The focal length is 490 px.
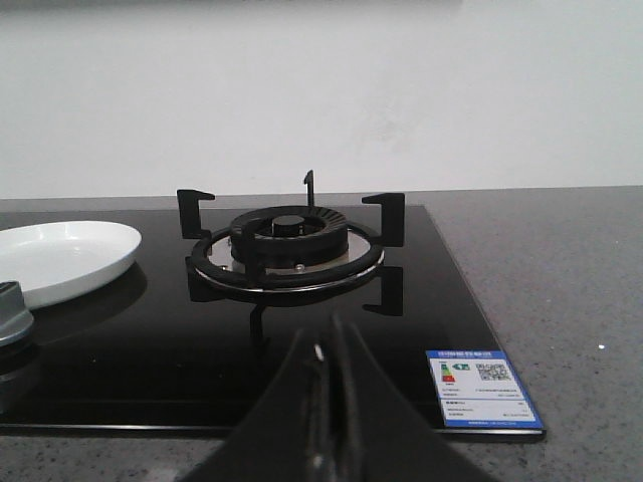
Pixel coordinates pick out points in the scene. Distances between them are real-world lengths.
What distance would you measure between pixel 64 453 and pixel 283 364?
208 mm

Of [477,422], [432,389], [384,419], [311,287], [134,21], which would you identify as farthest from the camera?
[134,21]

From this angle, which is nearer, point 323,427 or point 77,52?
point 323,427

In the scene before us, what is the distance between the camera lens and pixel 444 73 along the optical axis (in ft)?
2.17

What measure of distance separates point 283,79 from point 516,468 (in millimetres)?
569

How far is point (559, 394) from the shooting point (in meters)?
0.27

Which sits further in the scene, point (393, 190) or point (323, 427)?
point (393, 190)

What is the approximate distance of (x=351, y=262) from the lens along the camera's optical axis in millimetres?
411

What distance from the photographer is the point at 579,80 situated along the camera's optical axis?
65.3cm

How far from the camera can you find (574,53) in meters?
0.64

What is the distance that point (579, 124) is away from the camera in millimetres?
673

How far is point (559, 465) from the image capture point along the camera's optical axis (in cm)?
22.3

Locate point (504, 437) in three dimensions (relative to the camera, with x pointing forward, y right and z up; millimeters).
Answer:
(236, 88, -98)

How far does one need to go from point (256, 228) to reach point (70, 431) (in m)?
0.24

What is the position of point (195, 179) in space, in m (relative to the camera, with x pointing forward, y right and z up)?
(0.741, -0.184, 0.075)

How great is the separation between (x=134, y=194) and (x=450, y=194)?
469 millimetres

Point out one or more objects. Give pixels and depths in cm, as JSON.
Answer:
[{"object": "blue label", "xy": [481, 386], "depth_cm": 26.9}]

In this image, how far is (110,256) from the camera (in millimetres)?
468
